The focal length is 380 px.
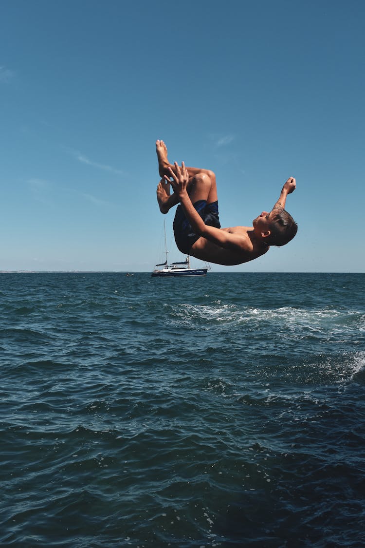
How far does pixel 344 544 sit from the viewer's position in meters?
5.50

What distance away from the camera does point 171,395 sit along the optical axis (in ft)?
37.0

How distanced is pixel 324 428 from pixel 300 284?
239 ft

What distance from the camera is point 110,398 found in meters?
11.0

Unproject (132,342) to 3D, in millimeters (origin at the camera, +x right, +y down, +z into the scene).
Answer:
(-2557, 3493, 19328)

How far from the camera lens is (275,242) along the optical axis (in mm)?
4473

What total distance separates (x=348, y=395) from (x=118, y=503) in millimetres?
7901

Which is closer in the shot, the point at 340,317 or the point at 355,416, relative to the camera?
the point at 355,416

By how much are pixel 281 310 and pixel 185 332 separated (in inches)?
486

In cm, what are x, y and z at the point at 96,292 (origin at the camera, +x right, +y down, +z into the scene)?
(-1251, 275, 5459)

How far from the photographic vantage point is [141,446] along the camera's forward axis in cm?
827

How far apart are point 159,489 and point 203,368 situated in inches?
300

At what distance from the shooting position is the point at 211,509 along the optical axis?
20.6ft

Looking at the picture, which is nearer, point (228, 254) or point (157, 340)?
point (228, 254)

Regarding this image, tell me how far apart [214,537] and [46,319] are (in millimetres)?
23041

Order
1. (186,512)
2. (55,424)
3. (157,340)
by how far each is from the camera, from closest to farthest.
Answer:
(186,512)
(55,424)
(157,340)

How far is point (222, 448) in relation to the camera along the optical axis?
8.22 m

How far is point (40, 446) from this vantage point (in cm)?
826

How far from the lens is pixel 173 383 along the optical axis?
12.4m

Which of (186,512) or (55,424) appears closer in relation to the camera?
(186,512)

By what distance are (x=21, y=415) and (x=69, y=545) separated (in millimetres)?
4994

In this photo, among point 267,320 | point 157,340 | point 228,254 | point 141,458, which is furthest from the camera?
point 267,320

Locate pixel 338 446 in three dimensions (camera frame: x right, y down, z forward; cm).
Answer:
(348, 384, 838)
